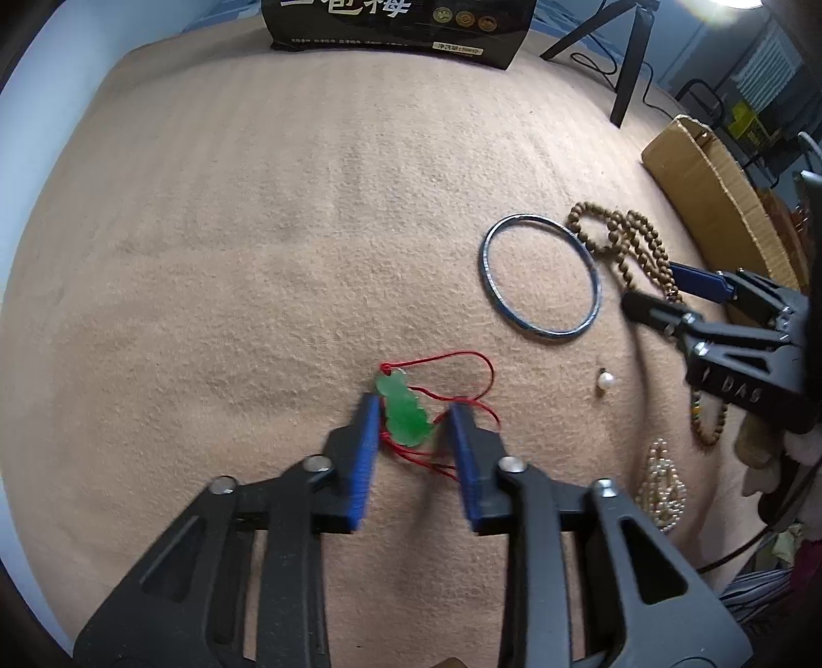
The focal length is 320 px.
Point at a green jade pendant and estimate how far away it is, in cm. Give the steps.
Pixel: (409, 427)
Opposite edges: (381, 372), (419, 445)
Size in pixels = sqrt((419 - 381)^2 + (445 - 372)^2) = 82 px
Real size: about 3.2 cm
Depth = focal length * real size / size in pixels = 320 * 3.2 / 82 = 12.5 cm
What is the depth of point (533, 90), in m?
0.212
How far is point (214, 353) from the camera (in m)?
0.112
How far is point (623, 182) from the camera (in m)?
0.189
